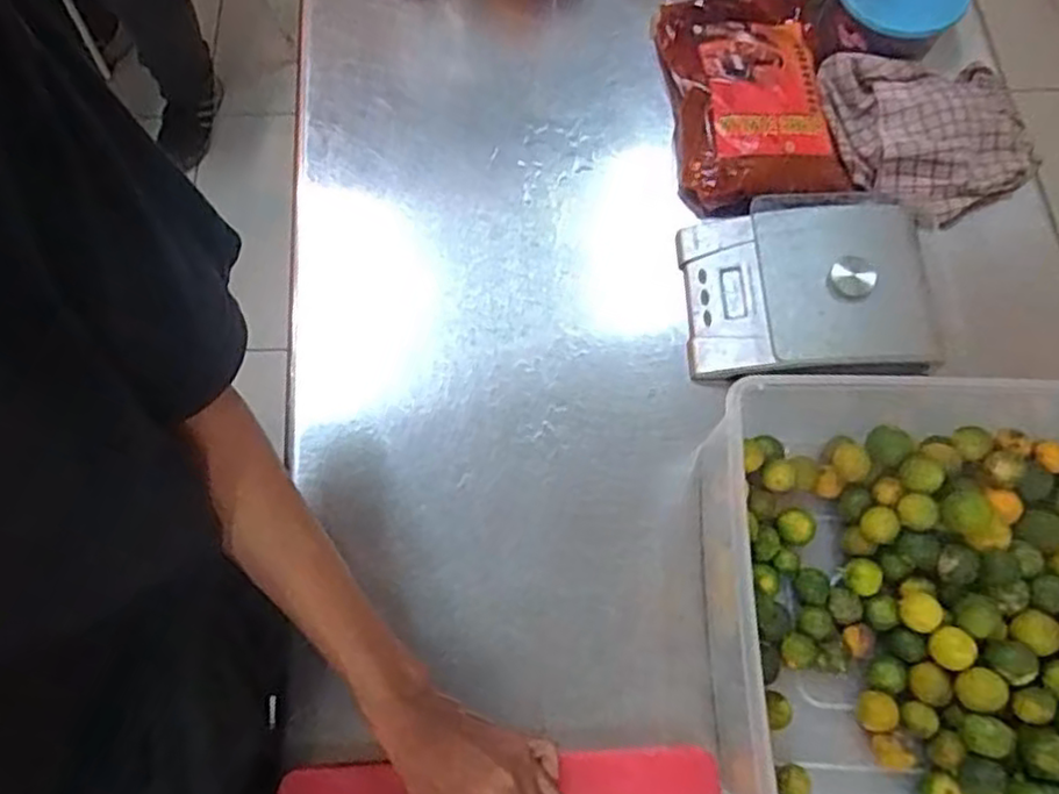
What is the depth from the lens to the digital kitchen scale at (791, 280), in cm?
63.5
